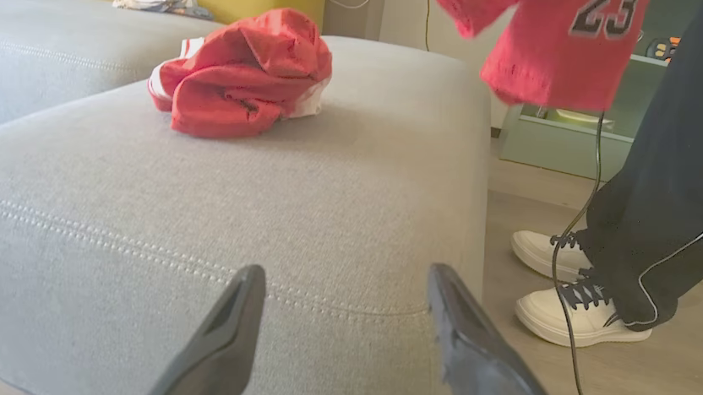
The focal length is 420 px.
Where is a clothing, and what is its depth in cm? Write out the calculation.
Location: (246, 80)
Opposite edges: (224, 28), (261, 133)
Size in the image = sqrt((261 - 224)**2 + (133 - 28)**2) = 111 px
Actual size ~ 10.2 cm
Distance = focal length * actual size / size in the image = 420 * 10.2 / 111 = 38.6 cm
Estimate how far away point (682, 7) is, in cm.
124.7
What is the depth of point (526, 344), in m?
0.769
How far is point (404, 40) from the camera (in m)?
1.488
